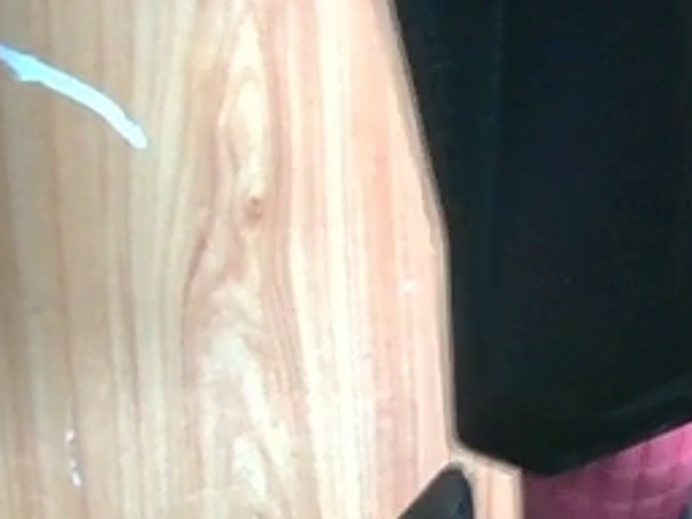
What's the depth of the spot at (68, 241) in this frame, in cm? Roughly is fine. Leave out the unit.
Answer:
27
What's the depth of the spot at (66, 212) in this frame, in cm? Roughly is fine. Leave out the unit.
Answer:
26
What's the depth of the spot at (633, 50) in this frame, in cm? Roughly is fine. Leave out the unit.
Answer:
9
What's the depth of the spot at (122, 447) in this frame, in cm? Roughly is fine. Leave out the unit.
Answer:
27
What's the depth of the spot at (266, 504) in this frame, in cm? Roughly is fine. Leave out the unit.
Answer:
28
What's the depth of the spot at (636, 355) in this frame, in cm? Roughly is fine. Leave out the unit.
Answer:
10
